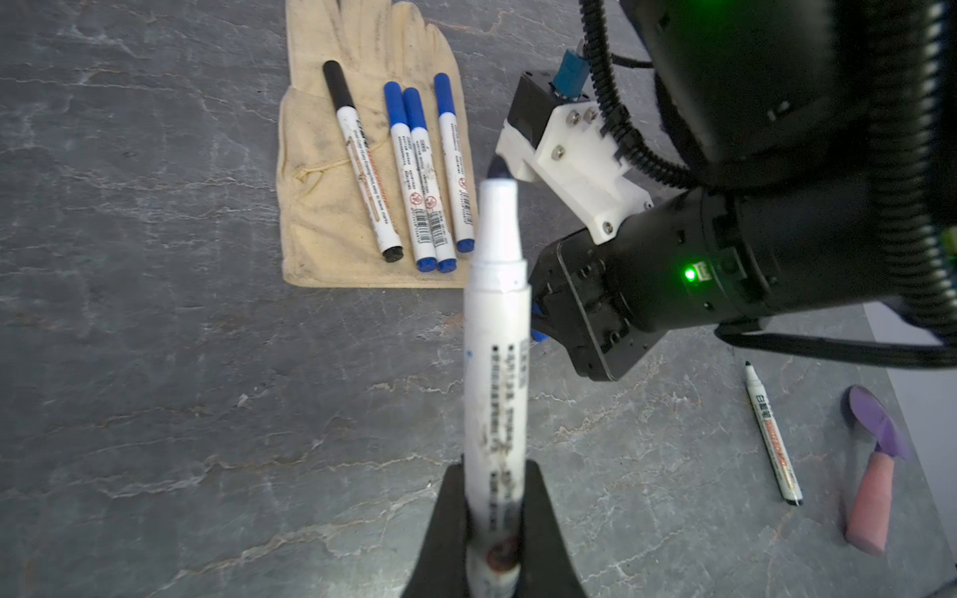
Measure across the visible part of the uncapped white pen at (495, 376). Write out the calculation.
Real size ≈ 1.3 cm
Endpoints: (463, 376), (528, 377)
Size in the image = sqrt((528 - 463)^2 + (377 - 376)^2) = 65 px
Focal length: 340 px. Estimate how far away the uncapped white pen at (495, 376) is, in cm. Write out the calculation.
Depth = focal length * real size / size in the image = 340 * 1.3 / 65 = 6.8 cm
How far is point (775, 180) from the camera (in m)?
0.097
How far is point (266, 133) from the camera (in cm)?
22.3
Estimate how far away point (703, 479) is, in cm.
28.6
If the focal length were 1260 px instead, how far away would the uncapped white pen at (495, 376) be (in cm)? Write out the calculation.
Depth = focal length * real size / size in the image = 1260 * 1.3 / 65 = 25.2 cm
